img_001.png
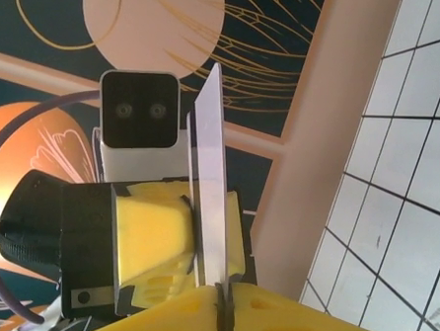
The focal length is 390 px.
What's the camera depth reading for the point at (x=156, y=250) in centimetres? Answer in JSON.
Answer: {"result_cm": 13.7}
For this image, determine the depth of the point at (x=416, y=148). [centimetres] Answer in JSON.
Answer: {"result_cm": 47.1}
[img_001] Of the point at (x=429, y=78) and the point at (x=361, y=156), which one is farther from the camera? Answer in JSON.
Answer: {"result": "point at (x=361, y=156)"}
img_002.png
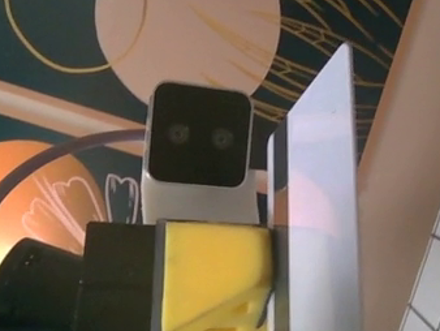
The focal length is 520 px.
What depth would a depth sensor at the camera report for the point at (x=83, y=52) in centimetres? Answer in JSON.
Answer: {"result_cm": 73.1}
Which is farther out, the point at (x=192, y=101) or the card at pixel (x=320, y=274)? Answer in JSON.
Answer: {"result": "point at (x=192, y=101)"}
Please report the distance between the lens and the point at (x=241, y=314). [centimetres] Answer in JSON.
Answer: {"result_cm": 13.3}
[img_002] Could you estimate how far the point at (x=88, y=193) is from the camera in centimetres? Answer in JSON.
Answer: {"result_cm": 74.2}
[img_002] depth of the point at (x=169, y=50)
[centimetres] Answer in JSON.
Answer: {"result_cm": 72.6}
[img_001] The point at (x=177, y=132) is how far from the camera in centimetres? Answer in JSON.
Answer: {"result_cm": 21.8}
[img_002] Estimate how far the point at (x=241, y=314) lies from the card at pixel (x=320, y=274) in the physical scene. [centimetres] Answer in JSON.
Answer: {"result_cm": 4.2}
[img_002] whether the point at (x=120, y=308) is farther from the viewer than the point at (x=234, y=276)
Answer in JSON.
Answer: {"result": true}
